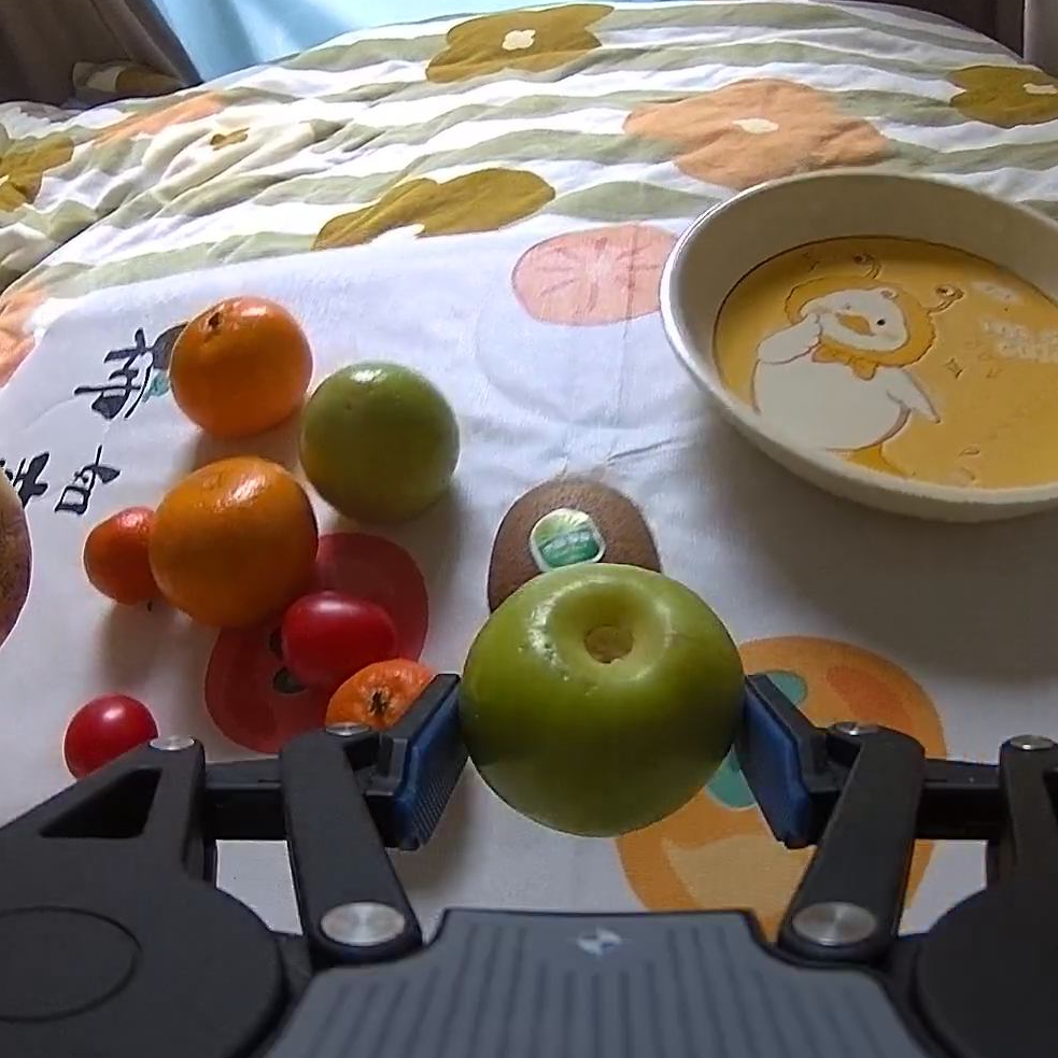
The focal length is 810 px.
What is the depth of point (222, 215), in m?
0.857
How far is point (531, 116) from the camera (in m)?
0.888
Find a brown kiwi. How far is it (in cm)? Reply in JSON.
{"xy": [617, 536], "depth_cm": 21.8}
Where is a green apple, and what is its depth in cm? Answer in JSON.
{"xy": [598, 692], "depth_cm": 11.5}
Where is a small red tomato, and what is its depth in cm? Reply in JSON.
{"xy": [109, 725], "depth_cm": 20.5}
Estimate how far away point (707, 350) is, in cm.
29.4
